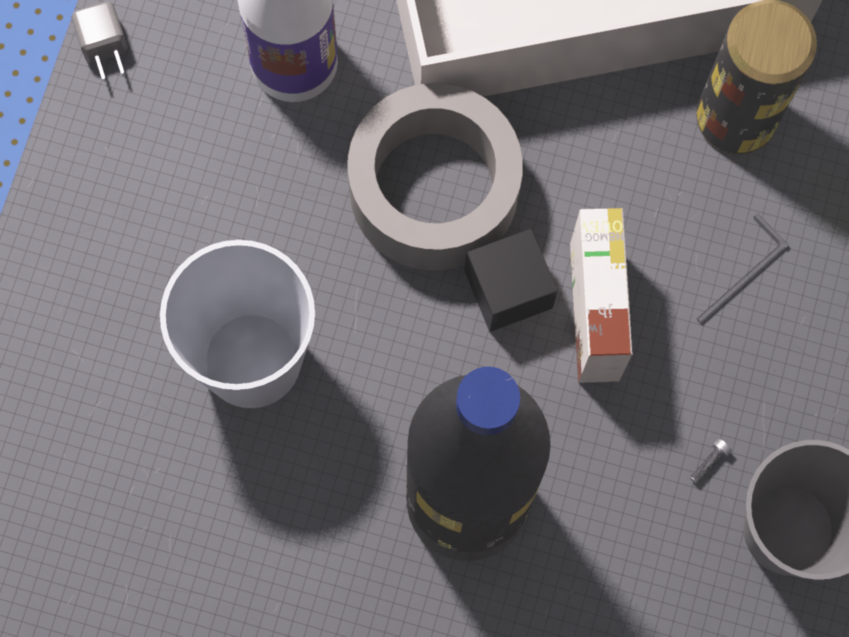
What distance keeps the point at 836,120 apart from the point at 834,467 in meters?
0.248

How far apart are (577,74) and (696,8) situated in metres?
0.098

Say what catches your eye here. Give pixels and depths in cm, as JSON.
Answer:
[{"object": "bottle", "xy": [474, 464], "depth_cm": 100.6}, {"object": "bolt", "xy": [711, 459], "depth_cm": 123.2}]

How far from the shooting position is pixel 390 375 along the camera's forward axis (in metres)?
1.252

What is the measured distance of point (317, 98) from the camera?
1.297 meters

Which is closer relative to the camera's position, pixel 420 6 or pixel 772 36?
pixel 772 36

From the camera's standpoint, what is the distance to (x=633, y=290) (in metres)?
1.267

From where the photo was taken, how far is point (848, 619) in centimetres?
121.7

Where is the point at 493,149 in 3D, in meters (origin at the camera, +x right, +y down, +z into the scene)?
(0.043, -0.105, 1.239)

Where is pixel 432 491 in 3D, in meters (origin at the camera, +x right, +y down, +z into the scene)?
(0.004, 0.091, 1.042)

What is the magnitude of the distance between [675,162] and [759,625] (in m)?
0.302

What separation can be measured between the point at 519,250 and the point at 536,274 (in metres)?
0.018

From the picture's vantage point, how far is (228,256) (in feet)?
3.827

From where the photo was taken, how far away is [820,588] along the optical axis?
1221 mm

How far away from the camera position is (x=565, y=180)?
4.217 ft

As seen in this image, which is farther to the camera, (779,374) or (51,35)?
(51,35)

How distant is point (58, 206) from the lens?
50.26 inches

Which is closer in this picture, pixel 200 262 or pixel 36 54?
pixel 200 262
